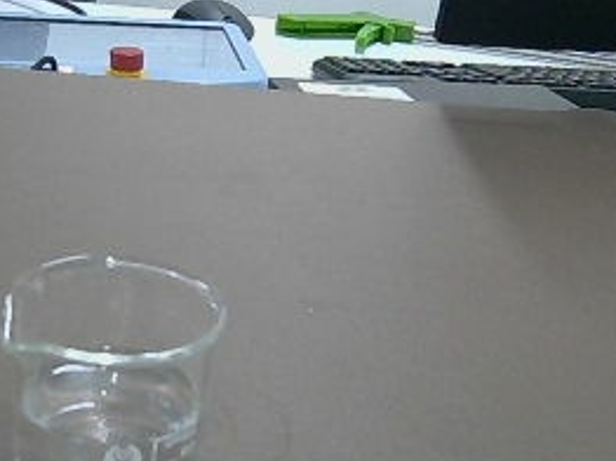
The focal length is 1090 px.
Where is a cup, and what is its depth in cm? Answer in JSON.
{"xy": [92, 408], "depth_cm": 23.1}
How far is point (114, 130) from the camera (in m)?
0.547
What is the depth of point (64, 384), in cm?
23.0
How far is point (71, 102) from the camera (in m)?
0.586
